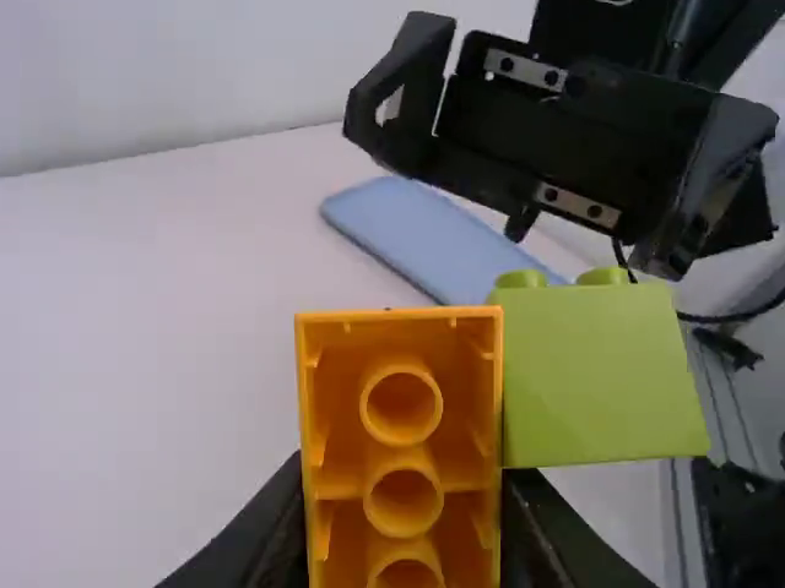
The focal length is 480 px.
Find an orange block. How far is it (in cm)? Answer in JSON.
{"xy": [401, 385], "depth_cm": 8.3}
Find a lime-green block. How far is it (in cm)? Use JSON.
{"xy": [597, 379], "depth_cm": 7.8}
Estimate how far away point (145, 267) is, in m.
0.408
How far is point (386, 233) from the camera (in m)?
0.632
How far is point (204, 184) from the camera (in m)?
0.540
